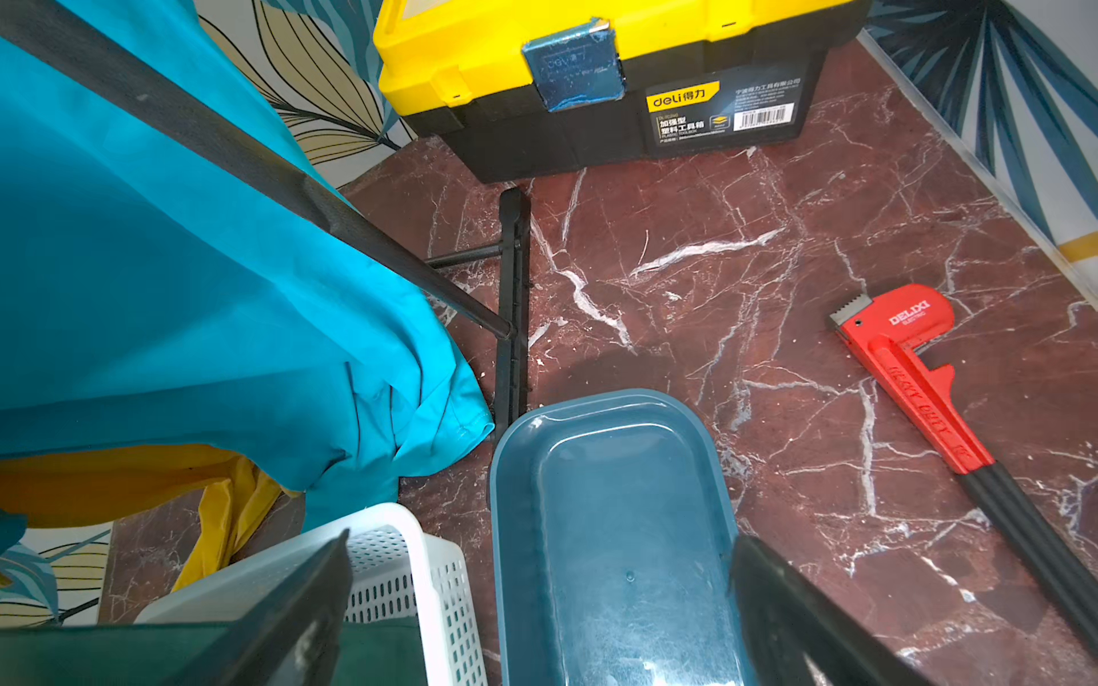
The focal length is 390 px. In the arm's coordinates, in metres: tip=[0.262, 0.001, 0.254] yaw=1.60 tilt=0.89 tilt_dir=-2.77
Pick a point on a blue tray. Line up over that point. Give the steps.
Blue tray: pixel (624, 505)
Where the gripper would land: (656, 513)
Offset right in the image ≈ -0.025 m
Offset up in the image ≈ 0.005 m
Image right, in the arm's axes = (cos(yaw), sin(yaw)) = (cos(1.60), sin(1.60)) = (-0.029, 1.000)
Image up, in the arm's axes = (-sin(yaw), cos(yaw)) = (-1.000, -0.029)
Move = offset right · image right + offset up · image up = -0.025 · (-0.029, 1.000) + 0.005 · (-1.000, -0.029) = (-0.004, -0.025) m
Target = tip + move = (0.262, 0.001) + (-0.004, -0.025) = (0.258, -0.024) m
Distance to move = √((-0.004)² + (-0.025)²) = 0.025 m
Lined up before moving (within 0.02 m)? 0.025 ≥ 0.02, so no
